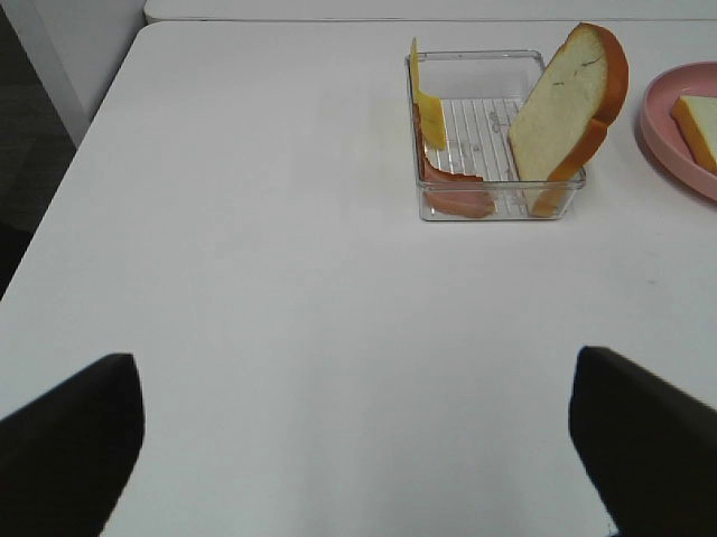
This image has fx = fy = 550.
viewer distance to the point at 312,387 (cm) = 37.6
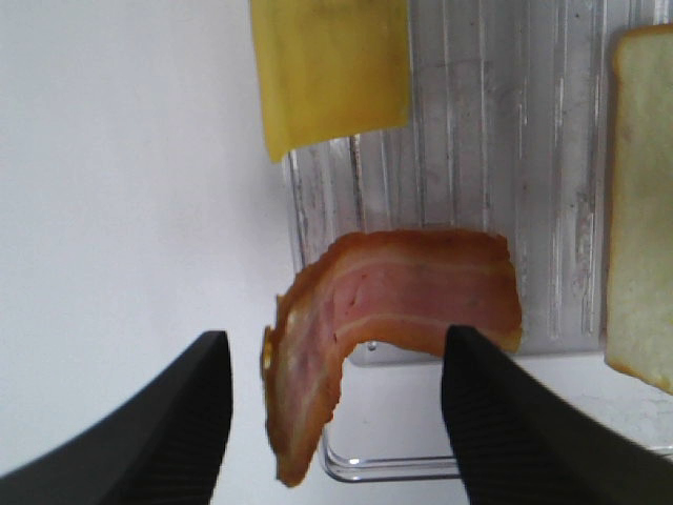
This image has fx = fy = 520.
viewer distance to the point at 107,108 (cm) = 17.4
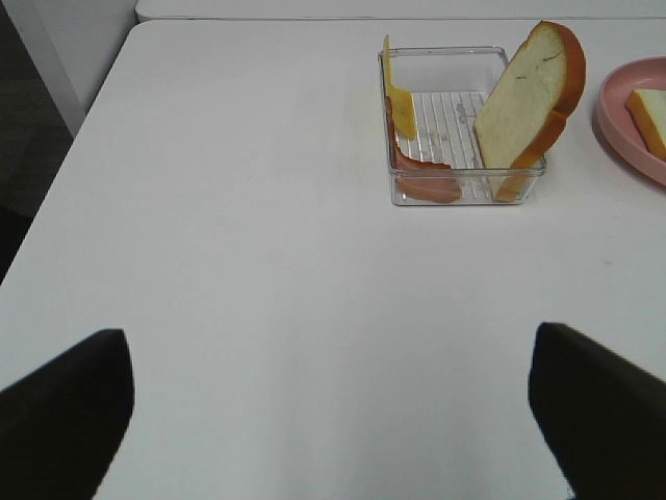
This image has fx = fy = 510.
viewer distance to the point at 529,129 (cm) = 42.9
